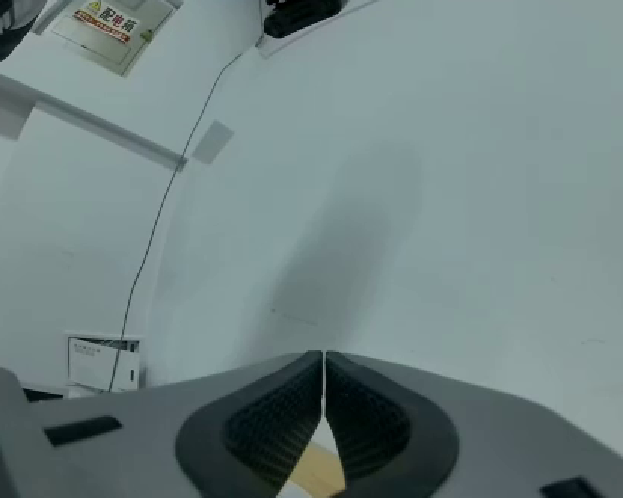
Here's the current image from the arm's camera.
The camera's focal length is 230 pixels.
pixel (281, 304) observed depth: 543 millimeters
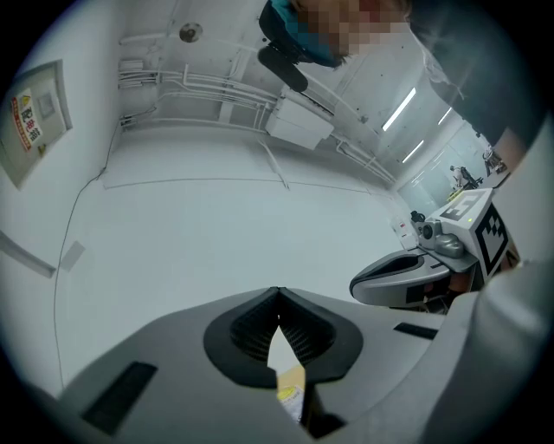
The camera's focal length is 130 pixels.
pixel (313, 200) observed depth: 1446 millimeters
